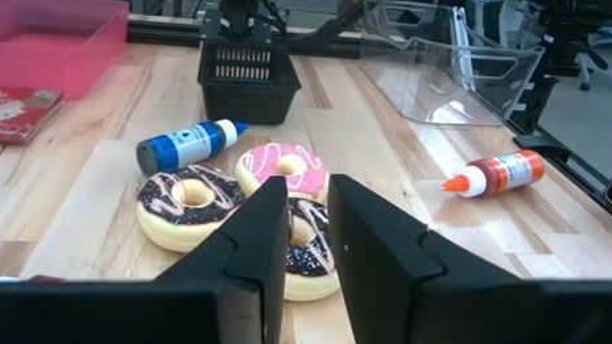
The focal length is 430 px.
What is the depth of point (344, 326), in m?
0.265
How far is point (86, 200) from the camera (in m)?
0.348
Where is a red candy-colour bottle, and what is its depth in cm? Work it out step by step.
Position in the image: (495, 174)
Opposite edges: (489, 159), (496, 193)
Span in the image = √((496 − 489)² + (193 − 159)²) = 35 px
True span ≈ 3.3 cm
Distance from the camera = focal length × true span / span in the image = 430 × 3.3 / 35 = 40.5 cm
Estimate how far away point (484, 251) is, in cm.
34.0
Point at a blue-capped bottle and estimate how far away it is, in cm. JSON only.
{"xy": [186, 146], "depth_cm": 38.5}
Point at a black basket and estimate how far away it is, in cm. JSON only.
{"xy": [251, 92], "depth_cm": 46.6}
